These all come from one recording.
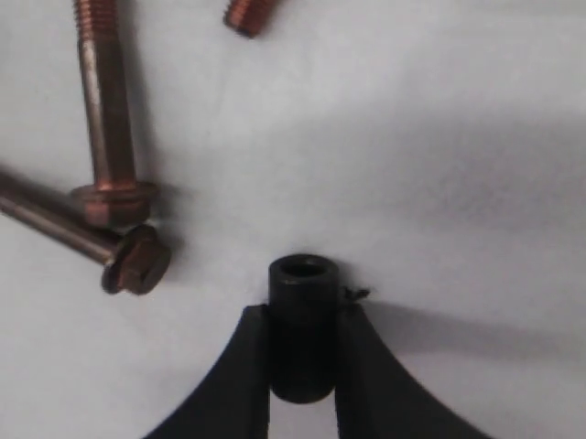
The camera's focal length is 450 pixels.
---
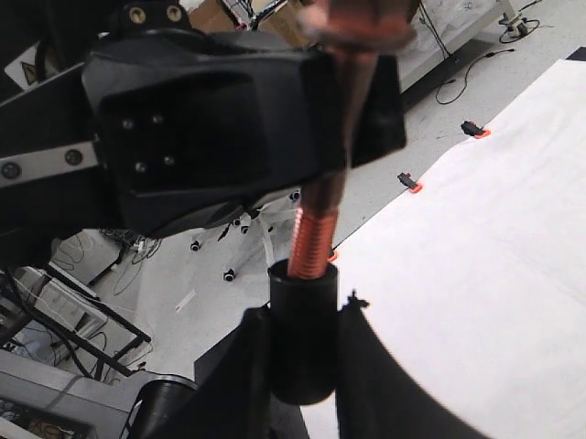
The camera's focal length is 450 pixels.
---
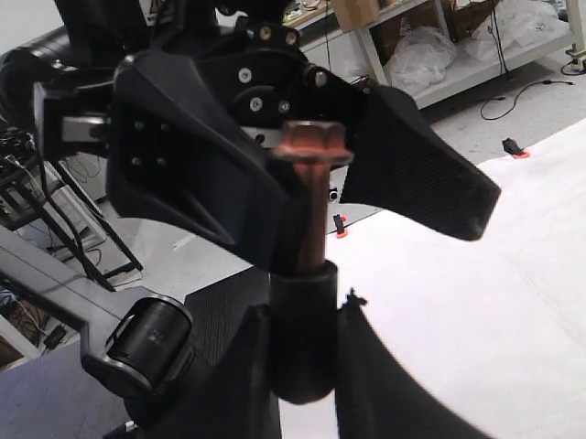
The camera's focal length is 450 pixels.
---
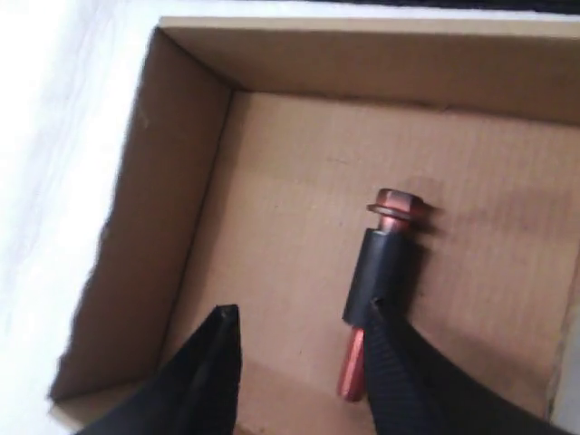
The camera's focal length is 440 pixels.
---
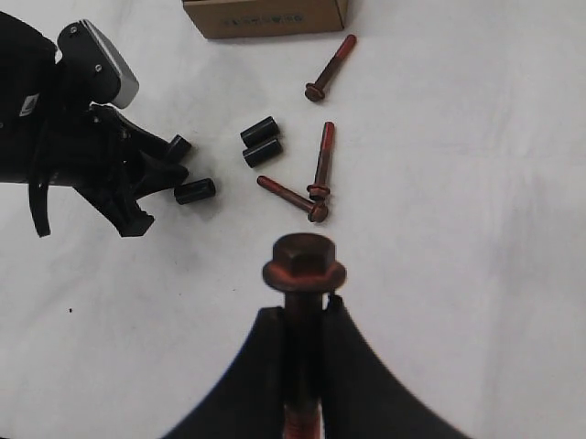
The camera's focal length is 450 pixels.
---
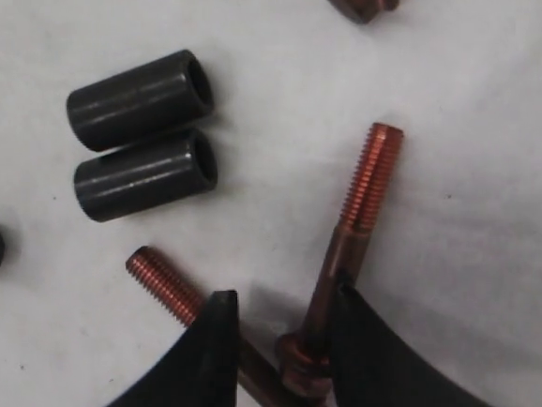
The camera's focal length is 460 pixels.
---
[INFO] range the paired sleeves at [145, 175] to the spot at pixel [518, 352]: 0.11 metres
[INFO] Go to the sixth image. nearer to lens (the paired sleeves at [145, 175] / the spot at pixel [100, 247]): The paired sleeves at [145, 175]
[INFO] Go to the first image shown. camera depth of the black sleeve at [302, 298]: 0.10 metres
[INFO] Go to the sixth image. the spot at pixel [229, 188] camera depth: 0.13 metres
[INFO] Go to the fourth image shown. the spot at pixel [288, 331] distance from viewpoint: 0.18 metres
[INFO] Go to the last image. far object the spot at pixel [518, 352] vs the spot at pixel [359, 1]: The spot at pixel [518, 352]
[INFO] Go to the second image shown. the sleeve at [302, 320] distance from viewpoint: 0.10 metres
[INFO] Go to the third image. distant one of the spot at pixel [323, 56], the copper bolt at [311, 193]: The spot at pixel [323, 56]
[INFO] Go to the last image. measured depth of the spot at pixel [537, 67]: 0.11 metres
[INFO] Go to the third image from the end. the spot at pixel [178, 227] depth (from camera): 0.20 metres
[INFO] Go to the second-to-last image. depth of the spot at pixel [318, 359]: 0.11 metres
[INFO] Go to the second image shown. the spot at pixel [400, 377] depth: 0.08 metres
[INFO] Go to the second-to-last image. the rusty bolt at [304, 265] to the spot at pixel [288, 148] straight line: 0.33 metres
